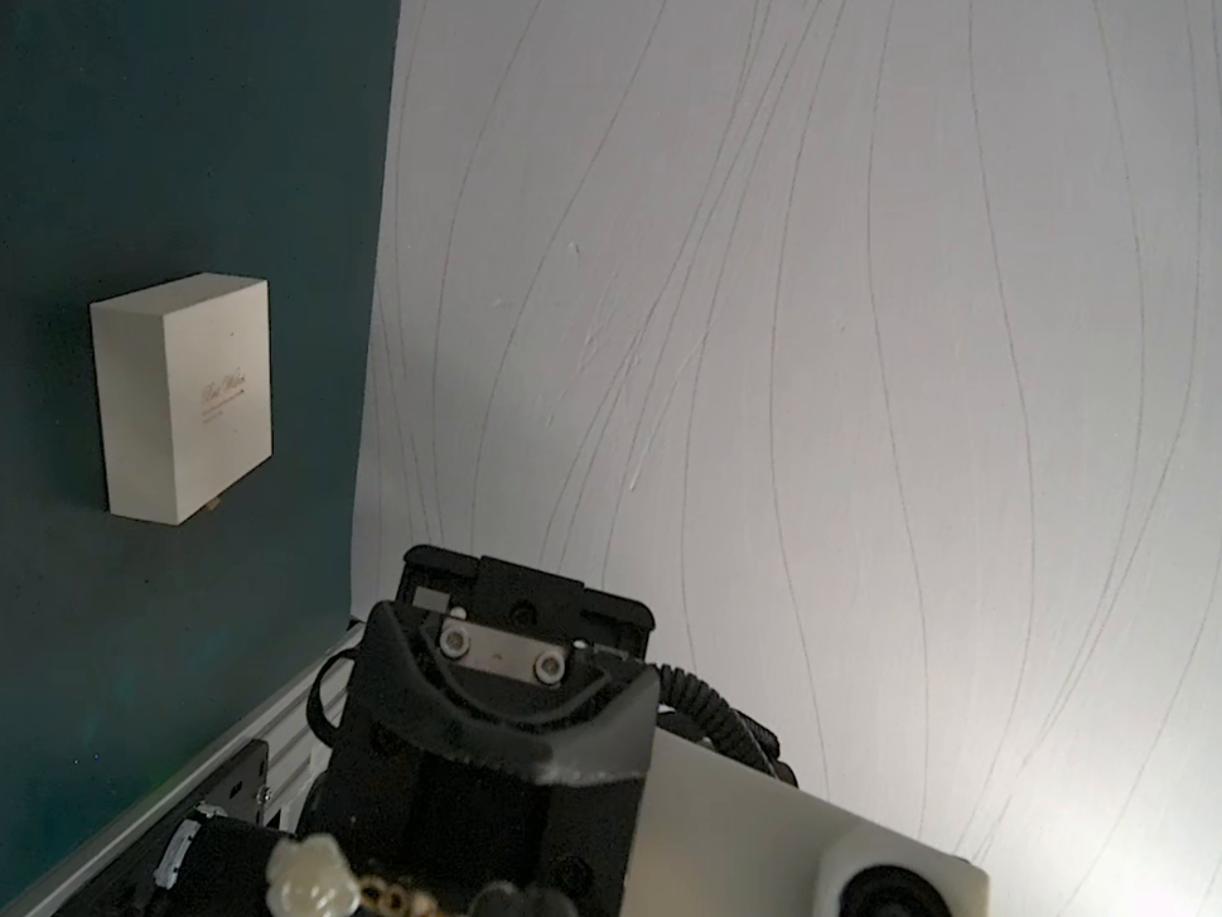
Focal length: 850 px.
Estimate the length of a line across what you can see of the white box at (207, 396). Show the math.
Real span ≈ 8.4 cm
Edges: (100, 407), (268, 391)
Apparent span = √((268 − 100)² + (407 − 391)²) = 169 px
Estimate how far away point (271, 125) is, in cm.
47.9
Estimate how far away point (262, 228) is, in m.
0.49
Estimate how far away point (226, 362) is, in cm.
40.2
